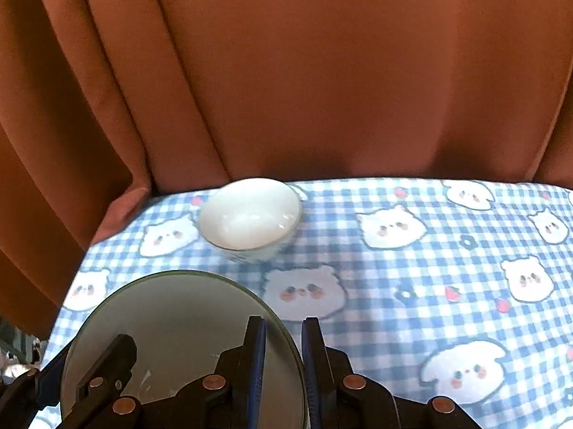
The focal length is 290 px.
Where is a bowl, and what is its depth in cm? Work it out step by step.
Pixel: (250, 218)
Endpoints: (219, 250), (286, 184)
Size in pixels = √((286 - 219)² + (250 - 184)²) = 94 px
Physical size ≈ 11.8 cm
Distance = focal length · physical size / size in pixels = 290 · 11.8 / 94 = 36.4 cm
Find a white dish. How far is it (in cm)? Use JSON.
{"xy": [182, 318], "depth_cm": 13.8}
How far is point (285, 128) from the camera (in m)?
0.395
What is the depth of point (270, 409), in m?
0.109
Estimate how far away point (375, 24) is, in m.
0.256
